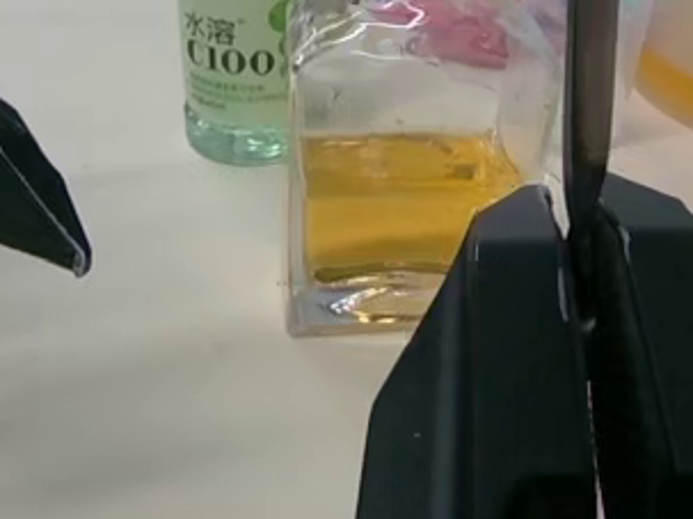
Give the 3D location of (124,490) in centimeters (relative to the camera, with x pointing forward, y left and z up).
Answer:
(28.7, 6.4, -6.7)

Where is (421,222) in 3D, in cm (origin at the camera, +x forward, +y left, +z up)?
(32.3, -2.7, 1.3)

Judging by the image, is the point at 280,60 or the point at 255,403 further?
the point at 280,60

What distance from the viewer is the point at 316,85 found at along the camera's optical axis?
0.313 meters

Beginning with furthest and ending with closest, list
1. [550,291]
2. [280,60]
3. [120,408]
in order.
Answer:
[280,60], [120,408], [550,291]

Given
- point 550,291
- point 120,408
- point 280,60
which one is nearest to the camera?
point 550,291

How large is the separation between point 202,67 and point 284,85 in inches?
1.45

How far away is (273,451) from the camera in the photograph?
301 mm

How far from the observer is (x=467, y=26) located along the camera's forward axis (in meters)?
0.301

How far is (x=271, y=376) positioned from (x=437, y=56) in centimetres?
12.6

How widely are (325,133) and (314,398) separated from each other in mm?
91

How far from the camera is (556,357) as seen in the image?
2.58 inches

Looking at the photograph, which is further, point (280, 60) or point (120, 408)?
point (280, 60)

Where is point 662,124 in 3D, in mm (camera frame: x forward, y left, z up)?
(488, -179, 76)

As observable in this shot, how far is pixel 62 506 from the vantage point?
28.1 cm

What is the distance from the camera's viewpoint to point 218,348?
335mm

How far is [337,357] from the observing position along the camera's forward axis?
1.103 ft

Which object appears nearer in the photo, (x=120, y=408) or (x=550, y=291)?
(x=550, y=291)

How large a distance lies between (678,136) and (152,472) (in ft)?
1.094

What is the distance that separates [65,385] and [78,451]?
30mm

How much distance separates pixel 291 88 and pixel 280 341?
9.6cm

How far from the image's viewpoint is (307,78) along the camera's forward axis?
0.314m

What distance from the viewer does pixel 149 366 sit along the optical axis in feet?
1.072
